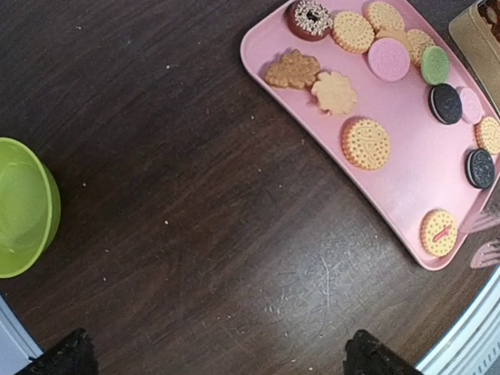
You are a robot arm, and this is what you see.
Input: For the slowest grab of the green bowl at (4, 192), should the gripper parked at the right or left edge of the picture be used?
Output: Right.
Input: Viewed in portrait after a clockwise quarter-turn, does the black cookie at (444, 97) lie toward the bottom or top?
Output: Bottom.
